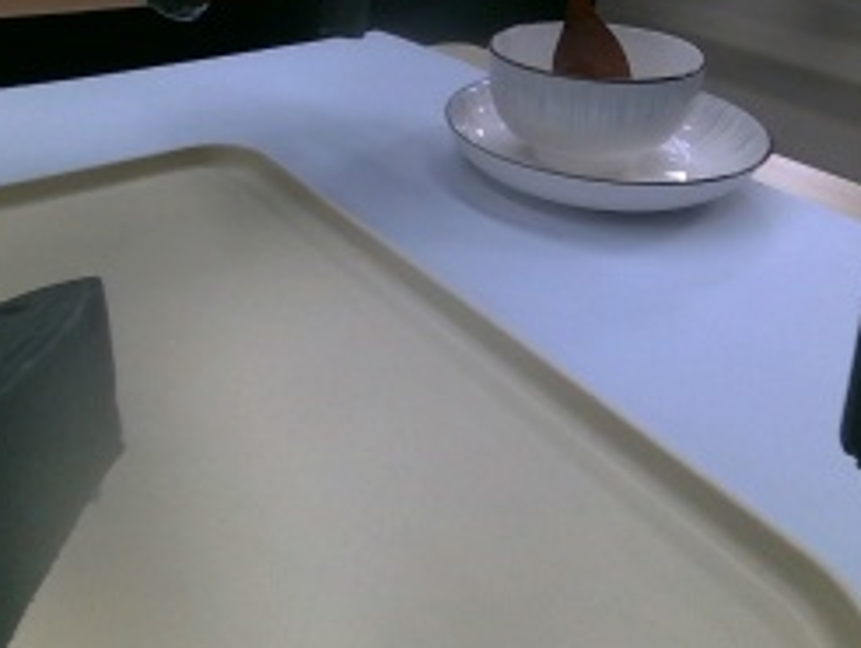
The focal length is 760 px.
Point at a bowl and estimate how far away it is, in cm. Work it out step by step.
Position in the image: (589, 124)
Edges: (492, 93), (691, 104)
Span in pixels = sqrt((691 - 492)^2 + (104 - 93)^2) = 199 px
Actual span ≈ 10.0 cm
Depth = focal length * actual span / span in pixels = 760 * 10.0 / 199 = 38.2 cm
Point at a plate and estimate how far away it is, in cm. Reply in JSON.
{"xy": [684, 183], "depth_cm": 36.4}
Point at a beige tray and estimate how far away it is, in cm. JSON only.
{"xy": [383, 509], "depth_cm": 22.3}
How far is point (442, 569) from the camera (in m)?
0.21
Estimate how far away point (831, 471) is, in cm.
24.5
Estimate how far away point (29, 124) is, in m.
0.49
